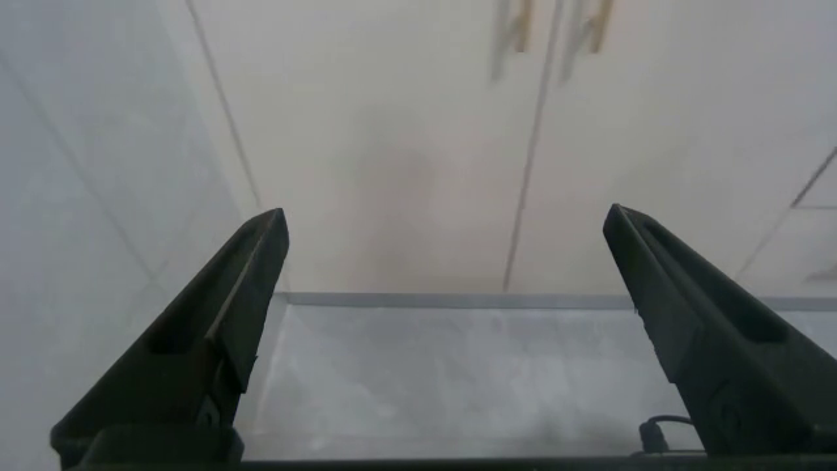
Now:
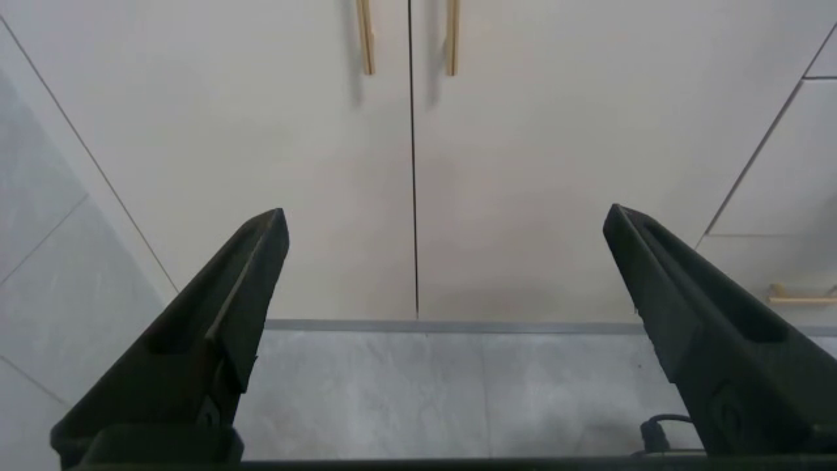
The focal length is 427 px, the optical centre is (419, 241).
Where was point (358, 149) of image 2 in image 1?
[489, 122]
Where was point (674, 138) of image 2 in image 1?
[772, 109]
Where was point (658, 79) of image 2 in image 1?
[768, 55]
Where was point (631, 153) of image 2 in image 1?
[731, 124]
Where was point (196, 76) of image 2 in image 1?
[357, 53]
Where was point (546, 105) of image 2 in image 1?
[664, 80]
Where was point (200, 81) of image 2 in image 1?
[360, 58]
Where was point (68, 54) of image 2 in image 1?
[245, 33]
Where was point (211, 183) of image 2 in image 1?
[345, 155]
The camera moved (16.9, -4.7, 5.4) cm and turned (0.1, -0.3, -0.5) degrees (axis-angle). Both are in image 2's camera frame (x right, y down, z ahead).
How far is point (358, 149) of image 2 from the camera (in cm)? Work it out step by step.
Same point in image 1: (489, 122)
Lens distortion: small
Corrected for the turn = (489, 122) rotated by (-0.1, 0.3, 0.5) degrees = (492, 123)
Disparity in x = 492 − 358 = 134 px
Pixels from centre = 492 − 419 = 73 px
Depth = (focal length × move right − pixels from centre × move ahead) ÷ disparity = (427 × 16.9 − 73 × 5.4) ÷ 134 = (7216.3 − 394.2) ÷ 134 = 6822.1 ÷ 134 = 50.9 cm
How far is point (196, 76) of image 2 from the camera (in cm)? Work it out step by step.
Same point in image 1: (357, 53)
Lens distortion: small
Corrected for the turn = (357, 53) rotated by (-0.1, 0.3, 0.5) degrees = (361, 54)
Disparity in x = 361 − 196 = 165 px
Pixels from centre = 361 − 419 = -58 px
Depth = (focal length × move right − pixels from centre × move ahead) ÷ disparity = (427 × 16.9 − (-58) × 5.4) ÷ 165 = (7216.3 − (-313.2)) ÷ 165 = 7529.5 ÷ 165 = 45.6 cm
